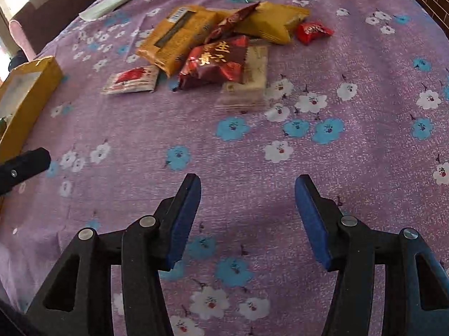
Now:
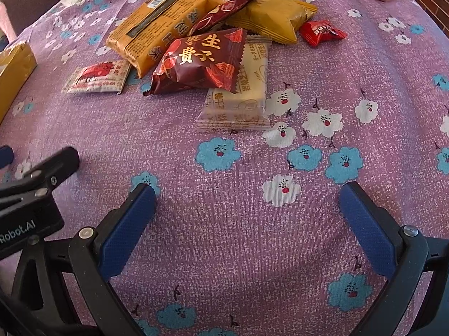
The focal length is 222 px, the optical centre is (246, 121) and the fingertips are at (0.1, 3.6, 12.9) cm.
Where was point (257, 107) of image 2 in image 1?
[260, 93]
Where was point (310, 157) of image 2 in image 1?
[300, 127]
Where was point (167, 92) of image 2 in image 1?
[191, 87]
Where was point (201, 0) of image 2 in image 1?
[212, 14]
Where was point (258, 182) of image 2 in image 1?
[261, 146]
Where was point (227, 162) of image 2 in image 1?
[238, 133]
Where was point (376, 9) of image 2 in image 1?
[364, 5]
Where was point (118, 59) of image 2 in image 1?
[148, 65]
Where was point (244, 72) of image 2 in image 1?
[249, 68]
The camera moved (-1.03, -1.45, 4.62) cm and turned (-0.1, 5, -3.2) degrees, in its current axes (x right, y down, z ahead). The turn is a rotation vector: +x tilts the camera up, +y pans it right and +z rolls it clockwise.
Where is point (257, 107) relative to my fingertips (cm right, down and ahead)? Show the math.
In image 1: (260, 93)
Lens distortion: small
Without the rotation = (260, 93) rotated by (0.1, -5, 3.2) degrees = (242, 93)
Shift in x = 242 - 257 = -15 px
Pixels from centre = 242 - 246 = -4 px
Depth = (focal length · move right - pixels from centre · move ahead) / shift = (222 · (-1.03) - (-4) · 4.62) / (-15) = (-228.66 - (-18.48)) / (-15) = -210.18 / (-15) = 14.0 cm
Right of the camera = (x - centre x) · depth / focal length = (257 - 246) · 14.0 / 222 = 0.7 cm
Down from the camera = (y - centre y) · depth / focal length = (107 - 121) · 14.0 / 222 = -0.9 cm
Offset = (right, down, depth) - fingertips = (0.7, -0.9, 14.0) - (0.1, 3.6, 12.9) = (0.6, -4.5, 1.1) cm
Between the fingers? no
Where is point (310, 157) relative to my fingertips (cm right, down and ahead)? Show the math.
In image 1: (300, 127)
Lens distortion: small
Without the rotation = (300, 127) rotated by (0.1, -5, 3.2) degrees = (279, 129)
Shift in x = 279 - 310 = -31 px
Pixels from centre = 279 - 246 = 33 px
Depth = (focal length · move right - pixels from centre · move ahead) / shift = (222 · (-1.03) - 33 · 4.62) / (-31) = (-228.66 - 152.46) / (-31) = -381.12 / (-31) = 12.3 cm
Right of the camera ≈ 3.7 cm
Down from the camera ≈ 2.0 cm
Offset = (right, down, depth) - fingertips = (3.7, 2.0, 12.3) - (0.1, 3.6, 12.9) = (3.6, -1.6, -0.6) cm
Between the fingers? maybe
